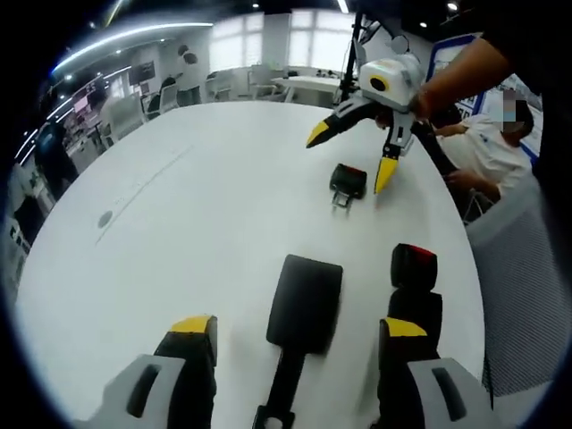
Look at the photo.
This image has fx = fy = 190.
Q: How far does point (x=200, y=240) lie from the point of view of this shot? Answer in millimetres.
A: 195 mm.
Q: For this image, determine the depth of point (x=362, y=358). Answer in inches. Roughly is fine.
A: 5 in.
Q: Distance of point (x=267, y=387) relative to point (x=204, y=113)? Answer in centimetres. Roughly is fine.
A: 83 cm.
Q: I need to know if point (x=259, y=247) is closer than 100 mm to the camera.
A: No.
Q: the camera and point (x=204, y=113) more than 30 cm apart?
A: Yes.
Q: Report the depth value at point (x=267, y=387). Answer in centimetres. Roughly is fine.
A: 11 cm.
